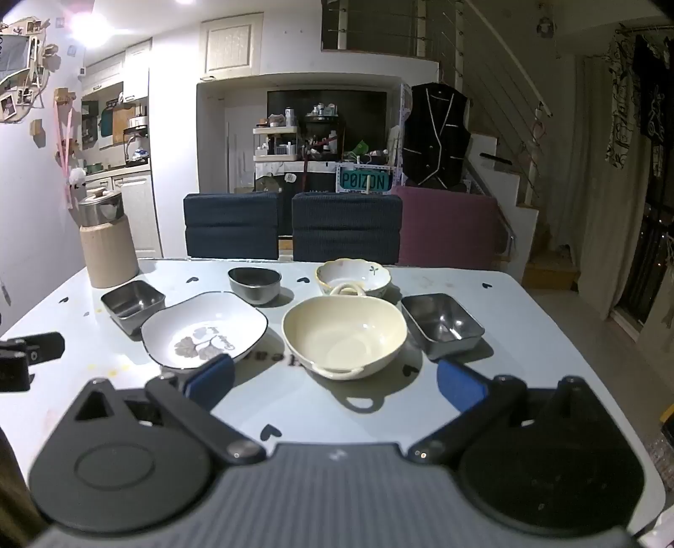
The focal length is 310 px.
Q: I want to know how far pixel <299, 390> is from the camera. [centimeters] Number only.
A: 40.0
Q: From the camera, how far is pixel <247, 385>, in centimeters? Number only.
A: 40.1
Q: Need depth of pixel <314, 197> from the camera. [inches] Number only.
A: 41.1
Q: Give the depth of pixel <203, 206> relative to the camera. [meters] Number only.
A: 1.073
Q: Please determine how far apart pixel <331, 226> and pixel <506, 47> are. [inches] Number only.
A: 76.3
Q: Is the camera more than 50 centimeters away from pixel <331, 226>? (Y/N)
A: Y
